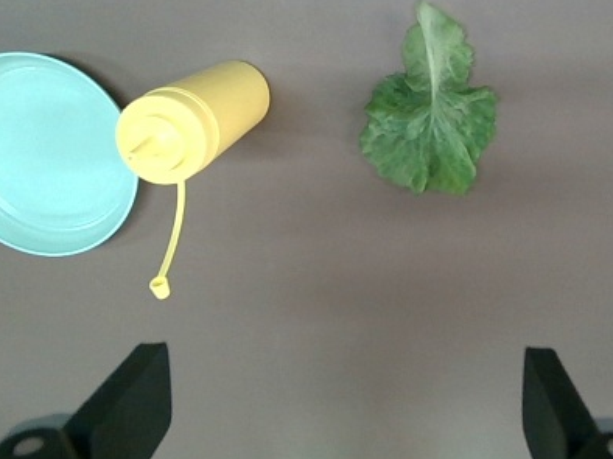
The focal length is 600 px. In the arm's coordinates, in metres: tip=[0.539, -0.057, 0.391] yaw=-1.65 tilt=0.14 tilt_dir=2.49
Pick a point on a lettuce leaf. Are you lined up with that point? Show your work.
Lettuce leaf: at (428, 131)
Going straight down, the gripper lands at: (410, 108)
Offset right in the image ≈ 0.017 m
Offset up in the image ≈ -0.021 m
Image right, in the arm's axes = (cos(yaw), sin(yaw)) = (cos(-1.65), sin(-1.65)) = (-0.079, -0.997)
Image up, in the arm's axes = (-sin(yaw), cos(yaw)) = (0.997, -0.079)
Move = offset right * image right + offset up * image up = 0.017 * (-0.079, -0.997) + (-0.021) * (0.997, -0.079) = (-0.022, -0.015) m
Target = tip + move = (0.539, -0.057) + (-0.022, -0.015) = (0.517, -0.072) m
Length of the move = sqrt((-0.022)^2 + (-0.015)^2) = 0.027 m
Lined up (within 0.02 m)? 0.027 >= 0.02, so no
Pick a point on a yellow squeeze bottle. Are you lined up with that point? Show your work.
Yellow squeeze bottle: at (179, 125)
Going straight down, the gripper lands at: (410, 108)
Offset right in the image ≈ -0.144 m
Offset up in the image ≈ 0.016 m (measured in the arm's xy plane; from this camera angle, the point appears below the landing spot)
Image right, in the arm's axes = (cos(yaw), sin(yaw)) = (cos(-1.65), sin(-1.65)) = (-0.079, -0.997)
Image up, in the arm's axes = (-sin(yaw), cos(yaw)) = (0.997, -0.079)
Move = offset right * image right + offset up * image up = -0.144 * (-0.079, -0.997) + 0.016 * (0.997, -0.079) = (0.027, 0.142) m
Target = tip + move = (0.539, -0.057) + (0.027, 0.142) = (0.566, 0.085) m
Length of the move = sqrt(0.027^2 + 0.142^2) = 0.145 m
Lined up (within 0.02 m)? 0.145 >= 0.02, so no
